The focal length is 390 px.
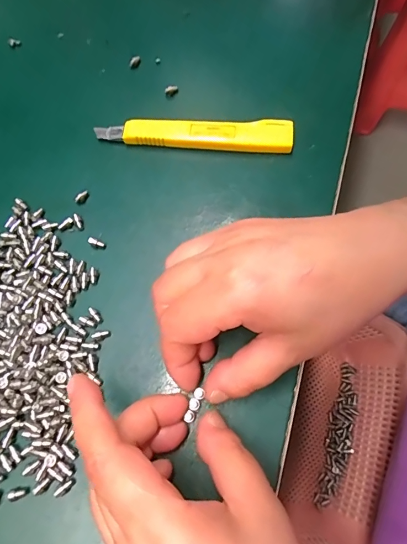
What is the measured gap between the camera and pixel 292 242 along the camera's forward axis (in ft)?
0.59

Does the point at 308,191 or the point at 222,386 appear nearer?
the point at 222,386

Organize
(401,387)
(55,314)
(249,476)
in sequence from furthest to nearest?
(401,387), (55,314), (249,476)

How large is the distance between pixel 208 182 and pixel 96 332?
120 mm

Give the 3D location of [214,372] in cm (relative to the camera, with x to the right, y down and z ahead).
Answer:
(0.6, 5.2, 20.0)

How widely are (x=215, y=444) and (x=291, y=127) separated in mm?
198

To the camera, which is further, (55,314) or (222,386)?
(55,314)

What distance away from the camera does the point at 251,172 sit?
10.07 inches

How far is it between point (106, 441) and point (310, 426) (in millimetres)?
295

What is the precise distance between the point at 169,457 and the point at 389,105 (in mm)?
1167

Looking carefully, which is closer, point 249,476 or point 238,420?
point 249,476

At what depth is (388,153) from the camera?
47.63 inches

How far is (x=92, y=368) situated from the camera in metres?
0.22

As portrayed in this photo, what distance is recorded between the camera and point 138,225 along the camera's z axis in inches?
9.80

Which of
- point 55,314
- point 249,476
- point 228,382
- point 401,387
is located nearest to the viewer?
point 249,476

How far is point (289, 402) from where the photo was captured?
0.691ft

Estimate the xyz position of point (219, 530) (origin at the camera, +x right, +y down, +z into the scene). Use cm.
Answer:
(0.6, 9.7, 14.5)

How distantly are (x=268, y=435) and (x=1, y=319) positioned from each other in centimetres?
16.8

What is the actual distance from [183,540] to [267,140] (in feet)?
0.73

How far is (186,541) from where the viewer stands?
5.51 inches

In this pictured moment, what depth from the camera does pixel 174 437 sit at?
0.20 meters

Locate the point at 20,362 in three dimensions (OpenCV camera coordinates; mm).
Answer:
(-102, 50, 215)

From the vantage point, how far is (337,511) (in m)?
0.36
